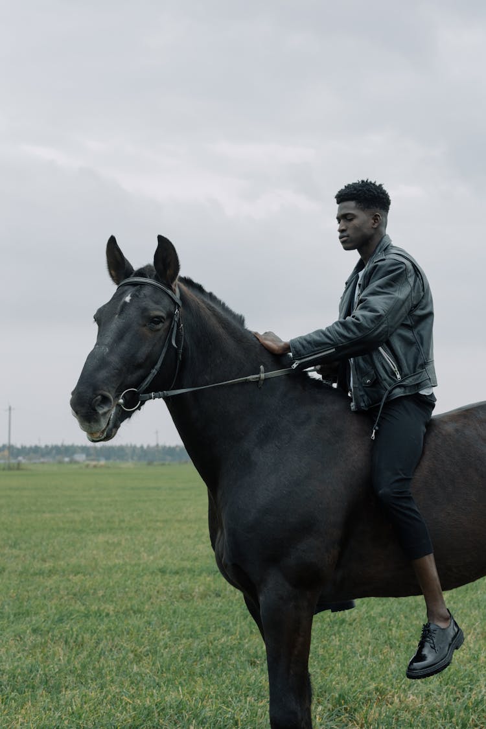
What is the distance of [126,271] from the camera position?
4.55 m

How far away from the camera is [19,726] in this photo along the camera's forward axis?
5.36 meters

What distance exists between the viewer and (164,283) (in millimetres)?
4383

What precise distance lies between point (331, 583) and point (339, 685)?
2493 millimetres

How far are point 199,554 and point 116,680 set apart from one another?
363 inches

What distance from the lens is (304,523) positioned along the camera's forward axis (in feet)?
13.7

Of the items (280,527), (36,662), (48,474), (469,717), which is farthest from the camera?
(48,474)

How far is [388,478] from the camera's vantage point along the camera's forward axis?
4.22 m

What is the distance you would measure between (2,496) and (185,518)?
56.1ft

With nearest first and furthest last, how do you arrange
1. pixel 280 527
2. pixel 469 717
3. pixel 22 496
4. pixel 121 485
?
pixel 280 527
pixel 469 717
pixel 22 496
pixel 121 485

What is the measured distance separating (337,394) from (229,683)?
329cm

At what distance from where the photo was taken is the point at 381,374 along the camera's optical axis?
4500 millimetres

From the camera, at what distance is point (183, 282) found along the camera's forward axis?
15.9 feet

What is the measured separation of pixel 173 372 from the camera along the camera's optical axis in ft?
14.5

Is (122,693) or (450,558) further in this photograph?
(122,693)

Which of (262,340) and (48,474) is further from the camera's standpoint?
(48,474)

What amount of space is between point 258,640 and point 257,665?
94cm

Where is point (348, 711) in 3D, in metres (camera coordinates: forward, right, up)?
(5.85, 0.89, -2.93)

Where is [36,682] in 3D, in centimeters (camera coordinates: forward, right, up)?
(647, -193, -298)

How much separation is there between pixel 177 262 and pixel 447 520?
2.38 meters

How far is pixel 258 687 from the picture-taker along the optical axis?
6266 millimetres

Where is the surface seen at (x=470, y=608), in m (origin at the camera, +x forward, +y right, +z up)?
(9.85, 3.24, -3.48)

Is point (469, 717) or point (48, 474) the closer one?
point (469, 717)
